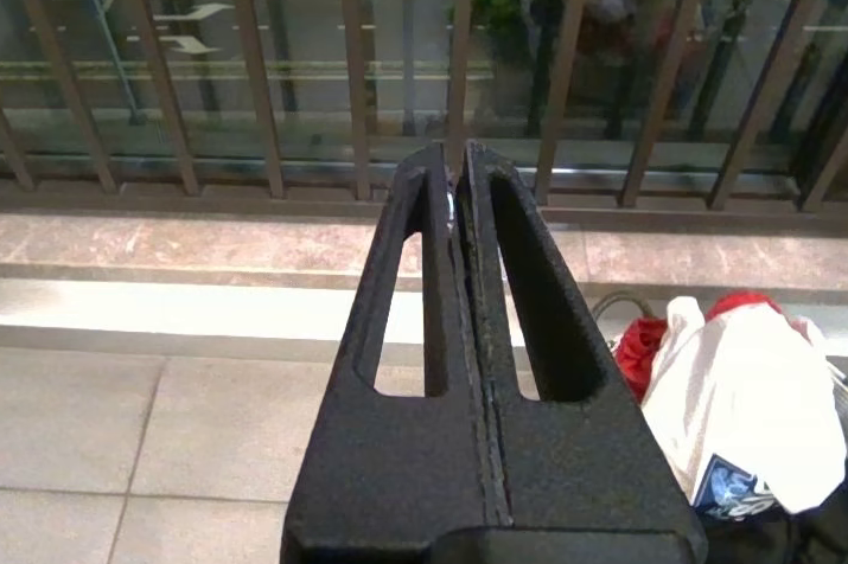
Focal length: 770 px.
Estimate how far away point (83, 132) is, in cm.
107.6
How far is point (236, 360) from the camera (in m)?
1.35
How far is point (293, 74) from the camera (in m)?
1.01
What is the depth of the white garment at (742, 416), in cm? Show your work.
Real span ≈ 20.9 cm
Endpoints: (734, 310), (751, 513)
Apparent span = √((751 - 734)² + (513 - 310)²) = 204 px
Distance from the camera = focal length × real span / apparent span = 770 × 20.9 / 204 = 78.9 cm
